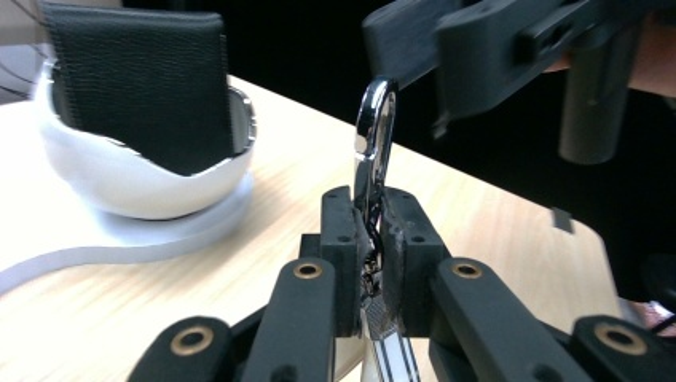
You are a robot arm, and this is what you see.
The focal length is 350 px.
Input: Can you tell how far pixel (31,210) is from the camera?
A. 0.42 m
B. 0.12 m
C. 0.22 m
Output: C
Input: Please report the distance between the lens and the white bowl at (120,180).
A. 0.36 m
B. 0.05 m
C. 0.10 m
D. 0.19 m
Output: D
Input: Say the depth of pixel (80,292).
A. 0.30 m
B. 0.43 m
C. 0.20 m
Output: C
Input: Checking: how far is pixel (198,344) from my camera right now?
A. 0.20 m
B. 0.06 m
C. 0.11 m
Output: B
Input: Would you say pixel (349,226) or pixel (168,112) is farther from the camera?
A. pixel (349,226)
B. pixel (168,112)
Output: B
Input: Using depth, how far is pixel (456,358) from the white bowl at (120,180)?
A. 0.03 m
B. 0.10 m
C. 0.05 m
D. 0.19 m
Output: D
